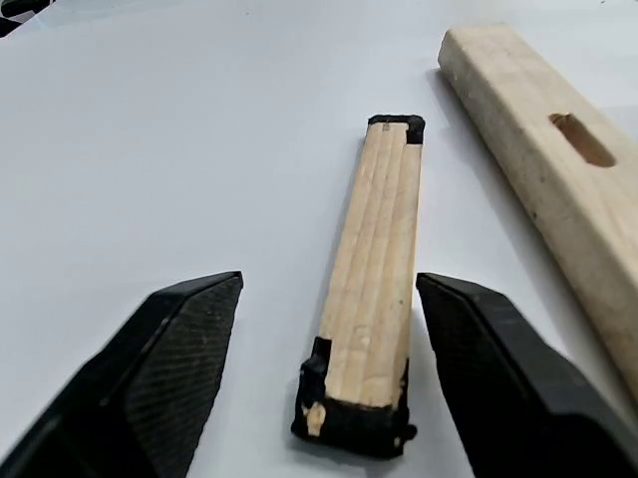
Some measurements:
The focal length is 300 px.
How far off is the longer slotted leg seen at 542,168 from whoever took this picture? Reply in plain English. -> Around 99mm.
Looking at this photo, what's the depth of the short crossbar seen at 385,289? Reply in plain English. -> Close to 86mm.
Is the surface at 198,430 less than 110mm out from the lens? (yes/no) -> yes
